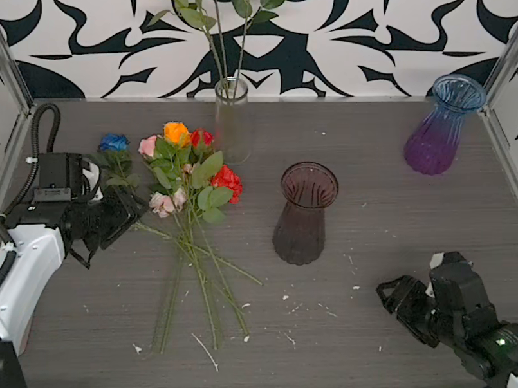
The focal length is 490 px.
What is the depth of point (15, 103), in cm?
125.8
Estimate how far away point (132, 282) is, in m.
0.929
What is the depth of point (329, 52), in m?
1.186
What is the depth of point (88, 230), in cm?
72.7
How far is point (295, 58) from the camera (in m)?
1.191
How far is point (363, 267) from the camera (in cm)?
95.3
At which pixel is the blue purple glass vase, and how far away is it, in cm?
(455, 96), 101.1 cm
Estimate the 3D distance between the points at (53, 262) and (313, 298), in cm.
50.9
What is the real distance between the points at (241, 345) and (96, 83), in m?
0.747
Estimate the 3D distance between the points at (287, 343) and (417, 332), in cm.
22.3
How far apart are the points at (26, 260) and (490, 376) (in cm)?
56.9
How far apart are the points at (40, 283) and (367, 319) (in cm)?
59.7
